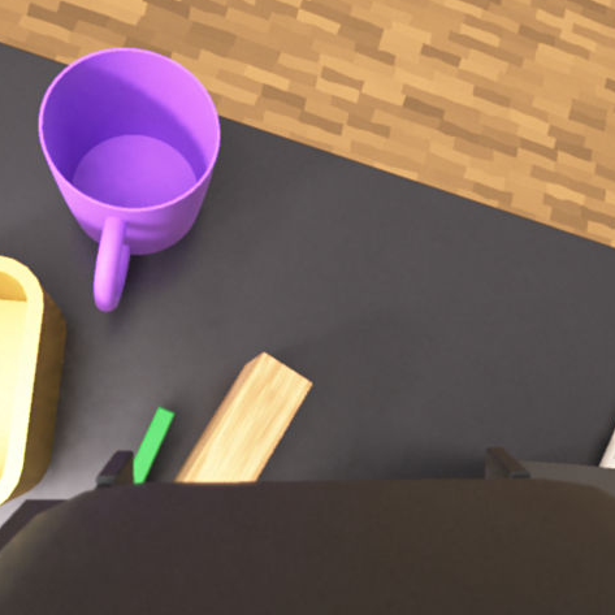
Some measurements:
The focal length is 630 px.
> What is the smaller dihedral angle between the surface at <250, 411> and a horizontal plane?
0 deg
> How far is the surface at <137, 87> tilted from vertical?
2 deg
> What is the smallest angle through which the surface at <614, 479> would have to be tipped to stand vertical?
0 deg
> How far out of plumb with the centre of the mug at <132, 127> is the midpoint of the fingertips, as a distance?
16.0 centimetres
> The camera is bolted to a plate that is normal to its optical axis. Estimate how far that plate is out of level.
17 deg
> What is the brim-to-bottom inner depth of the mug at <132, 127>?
8.3 centimetres
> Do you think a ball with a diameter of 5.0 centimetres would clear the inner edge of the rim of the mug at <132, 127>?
yes
